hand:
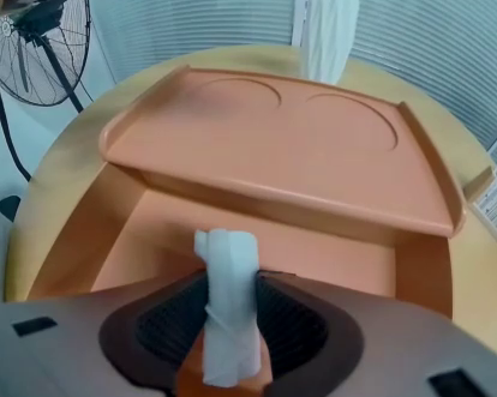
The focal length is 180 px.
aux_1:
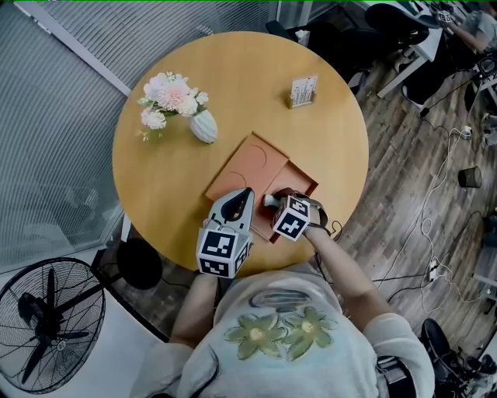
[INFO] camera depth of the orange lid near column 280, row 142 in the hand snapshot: 11 centimetres
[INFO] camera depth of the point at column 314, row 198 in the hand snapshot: 9 centimetres
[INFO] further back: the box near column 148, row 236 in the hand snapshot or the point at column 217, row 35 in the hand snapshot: the point at column 217, row 35 in the hand snapshot
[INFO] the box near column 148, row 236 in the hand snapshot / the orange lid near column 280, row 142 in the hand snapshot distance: 13 centimetres
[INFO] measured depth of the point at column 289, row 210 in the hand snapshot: 12 centimetres
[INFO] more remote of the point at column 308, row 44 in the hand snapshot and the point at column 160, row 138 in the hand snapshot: the point at column 308, row 44 in the hand snapshot
